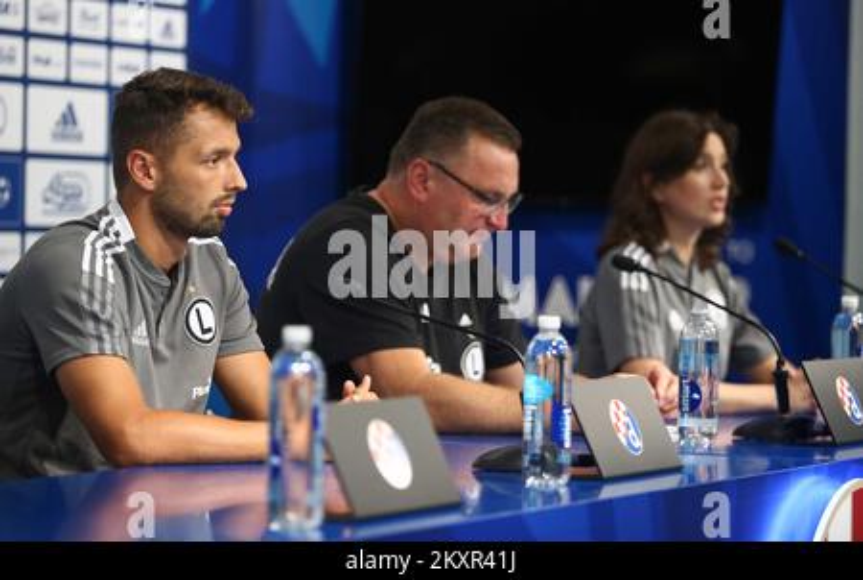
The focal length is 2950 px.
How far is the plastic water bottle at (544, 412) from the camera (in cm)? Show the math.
Edges: (546, 314), (545, 489)
True size ≈ 25.8 cm
Size in the image = √((546 - 545)² + (489 - 314)²) = 175 px
Depth = focal length × true size / size in the image = 2950 × 25.8 / 175 = 434.9 cm
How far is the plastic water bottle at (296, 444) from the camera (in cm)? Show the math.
Edges: (298, 324), (294, 536)
True size ≈ 24.3 cm
Size in the image = √((298 - 294)² + (536 - 324)²) = 212 px
Depth = focal length × true size / size in the image = 2950 × 24.3 / 212 = 338.1 cm
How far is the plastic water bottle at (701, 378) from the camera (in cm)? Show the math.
Edges: (699, 305), (699, 451)
True size ≈ 26.6 cm
Size in the image = 451 - 305 = 146 px
Depth = focal length × true size / size in the image = 2950 × 26.6 / 146 = 537.5 cm
